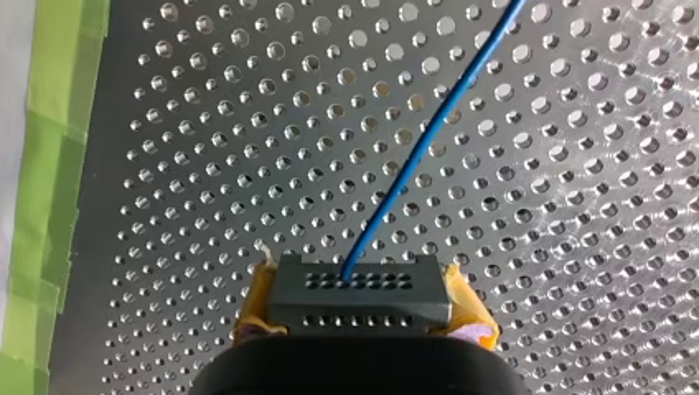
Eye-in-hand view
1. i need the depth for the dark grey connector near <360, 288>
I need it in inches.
4.9
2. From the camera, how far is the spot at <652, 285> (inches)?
11.5
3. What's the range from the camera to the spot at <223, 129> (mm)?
288
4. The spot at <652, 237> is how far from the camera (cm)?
27.9
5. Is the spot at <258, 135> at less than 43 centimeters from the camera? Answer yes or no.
yes
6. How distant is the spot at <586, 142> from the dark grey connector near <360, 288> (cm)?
19.5
